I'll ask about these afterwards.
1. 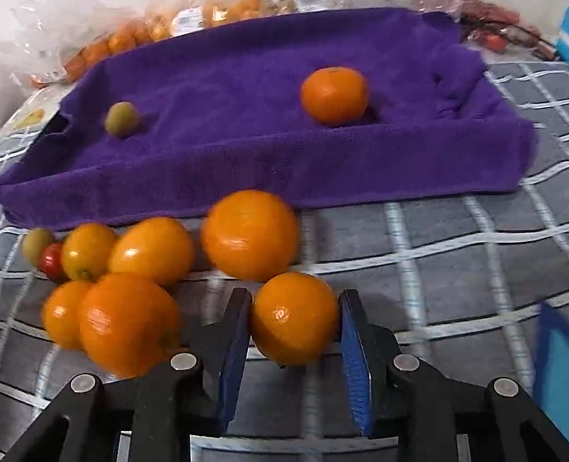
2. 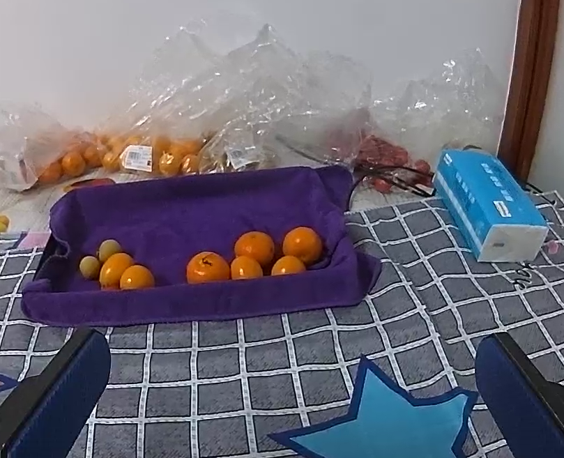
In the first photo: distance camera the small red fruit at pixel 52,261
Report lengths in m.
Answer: About 0.152 metres from the camera.
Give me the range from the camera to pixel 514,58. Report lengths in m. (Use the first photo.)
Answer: Pixel 514,58 sits about 0.235 metres away.
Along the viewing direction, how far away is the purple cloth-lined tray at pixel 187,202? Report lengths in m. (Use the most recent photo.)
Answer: That's 0.549 metres.
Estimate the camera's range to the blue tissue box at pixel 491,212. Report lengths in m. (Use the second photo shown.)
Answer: About 0.421 metres from the camera.
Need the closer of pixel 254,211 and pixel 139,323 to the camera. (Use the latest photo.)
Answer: It's pixel 139,323.
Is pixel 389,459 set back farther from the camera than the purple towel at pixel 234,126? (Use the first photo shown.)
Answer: Nope
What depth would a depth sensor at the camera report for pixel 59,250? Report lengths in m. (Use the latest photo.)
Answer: Close to 0.439 metres.
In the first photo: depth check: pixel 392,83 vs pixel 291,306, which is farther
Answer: That would be pixel 392,83.
